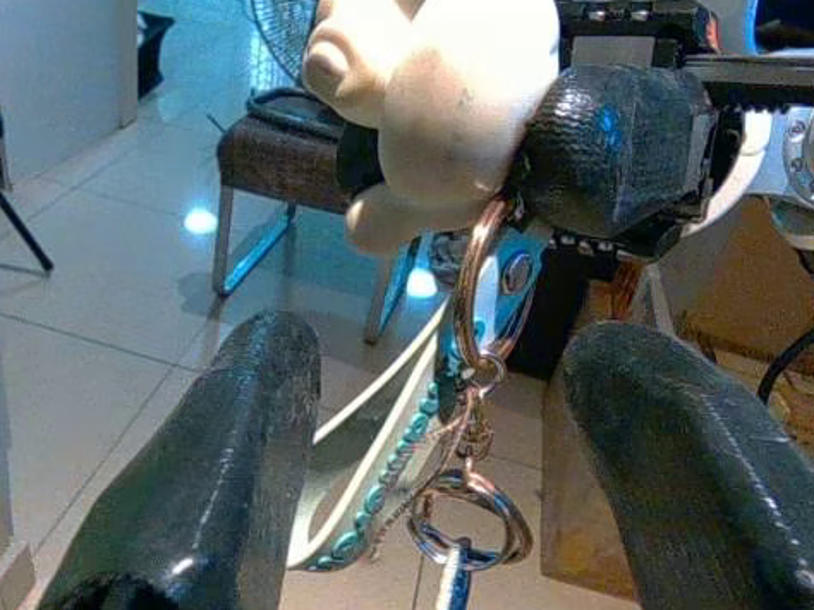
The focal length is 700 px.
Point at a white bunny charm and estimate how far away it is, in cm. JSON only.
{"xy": [455, 115], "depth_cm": 10.7}
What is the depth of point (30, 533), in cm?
93.5
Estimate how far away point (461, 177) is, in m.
0.112
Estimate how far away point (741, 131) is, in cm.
15.6
